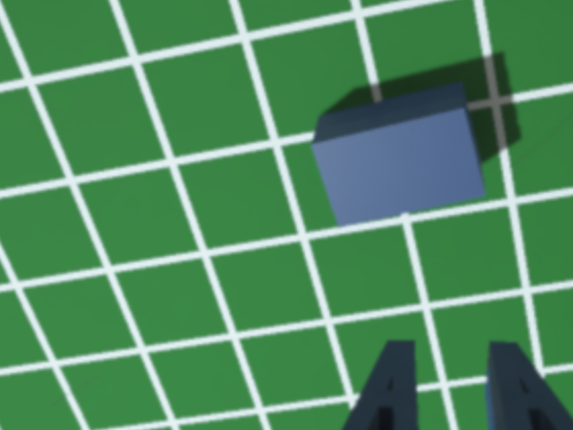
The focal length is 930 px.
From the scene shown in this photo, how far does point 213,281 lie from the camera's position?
25.4cm

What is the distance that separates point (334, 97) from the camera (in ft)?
0.73

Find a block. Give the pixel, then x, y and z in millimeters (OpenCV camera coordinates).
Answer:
(400, 156), at (26, -13, 210)

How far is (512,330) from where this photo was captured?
0.25m

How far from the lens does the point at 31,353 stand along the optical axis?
0.27 metres

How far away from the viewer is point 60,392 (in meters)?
0.28

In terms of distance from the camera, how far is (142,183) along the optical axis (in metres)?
0.24
